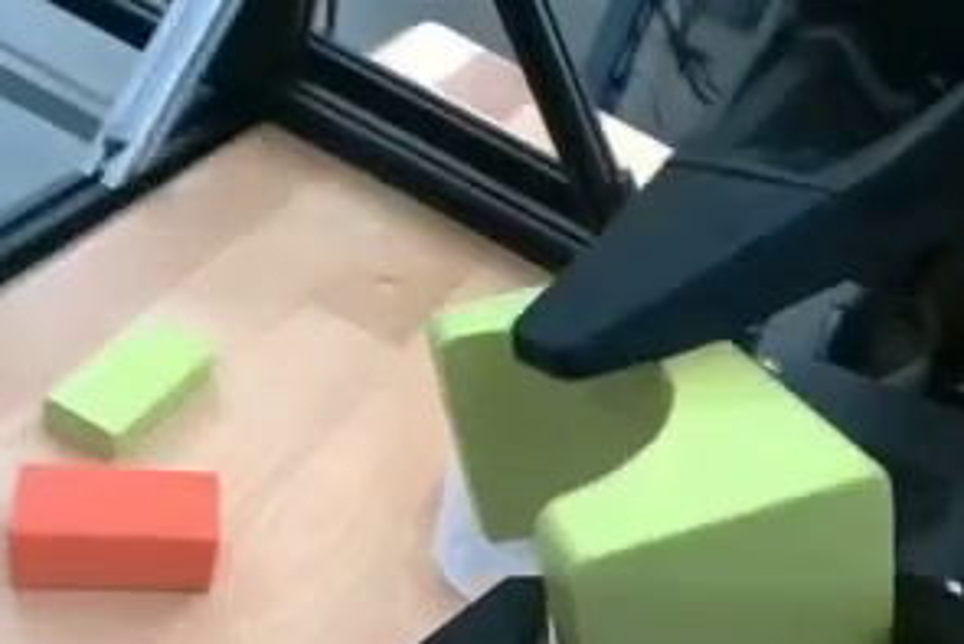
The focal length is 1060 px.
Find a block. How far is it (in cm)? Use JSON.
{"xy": [116, 527], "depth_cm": 33.3}
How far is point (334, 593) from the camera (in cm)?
38.2
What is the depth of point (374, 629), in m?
0.378
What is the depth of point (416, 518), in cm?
41.9
